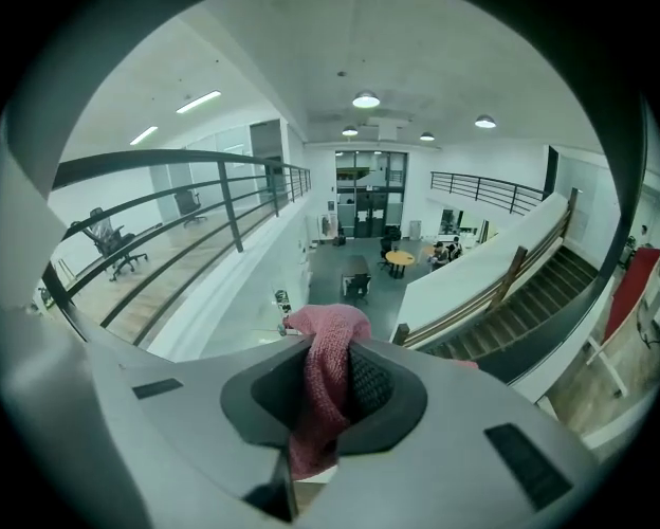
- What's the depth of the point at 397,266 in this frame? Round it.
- Approx. 19ft.
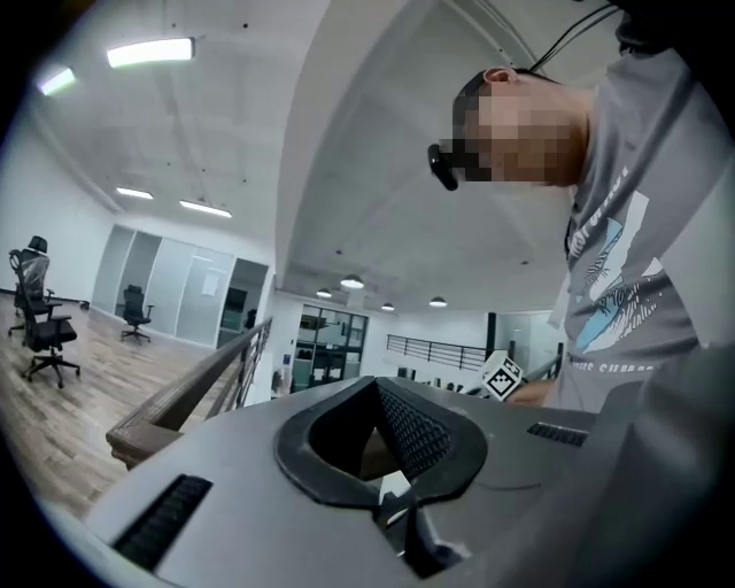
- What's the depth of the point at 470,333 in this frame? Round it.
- Approx. 21ft.
